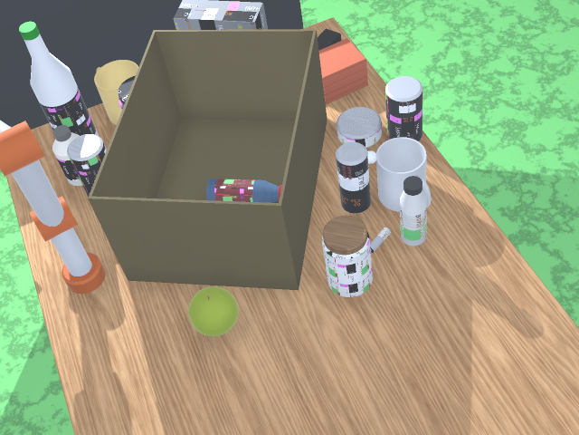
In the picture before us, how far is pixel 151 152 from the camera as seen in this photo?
1481 millimetres

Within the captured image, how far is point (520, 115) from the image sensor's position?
8.182 ft

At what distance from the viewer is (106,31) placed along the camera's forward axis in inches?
73.72

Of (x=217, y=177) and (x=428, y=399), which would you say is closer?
(x=428, y=399)

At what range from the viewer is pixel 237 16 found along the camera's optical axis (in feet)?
4.87

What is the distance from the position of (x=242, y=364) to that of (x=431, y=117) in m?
1.47

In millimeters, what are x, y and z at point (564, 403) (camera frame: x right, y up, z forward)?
(395, -267, 1169)

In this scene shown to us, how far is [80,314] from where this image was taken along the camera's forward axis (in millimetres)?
1373

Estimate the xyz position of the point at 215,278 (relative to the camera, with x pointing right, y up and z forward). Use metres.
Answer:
(-0.123, -0.102, 1.359)

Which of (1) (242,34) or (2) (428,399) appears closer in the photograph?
(2) (428,399)

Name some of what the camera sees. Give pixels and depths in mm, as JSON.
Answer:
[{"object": "bottle", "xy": [412, 212], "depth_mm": 1308}, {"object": "jar", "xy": [347, 256], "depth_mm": 1239}]

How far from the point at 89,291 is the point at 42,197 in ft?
0.91

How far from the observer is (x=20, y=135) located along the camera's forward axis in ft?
3.40

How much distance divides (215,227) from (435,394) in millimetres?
413

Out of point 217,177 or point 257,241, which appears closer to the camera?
point 257,241

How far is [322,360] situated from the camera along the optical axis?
1262 millimetres

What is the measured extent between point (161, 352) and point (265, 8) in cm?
102.3

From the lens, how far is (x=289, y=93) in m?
1.55
